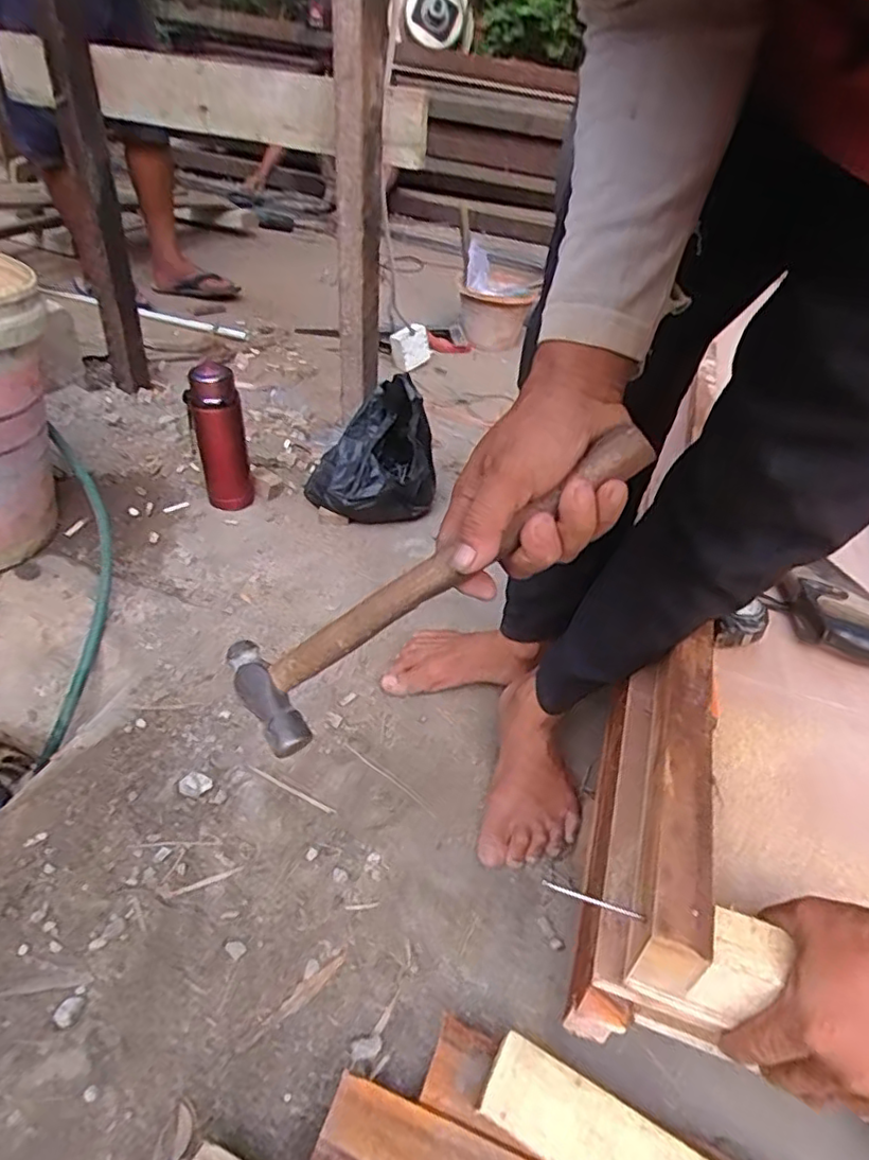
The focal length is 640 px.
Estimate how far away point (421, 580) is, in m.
0.368
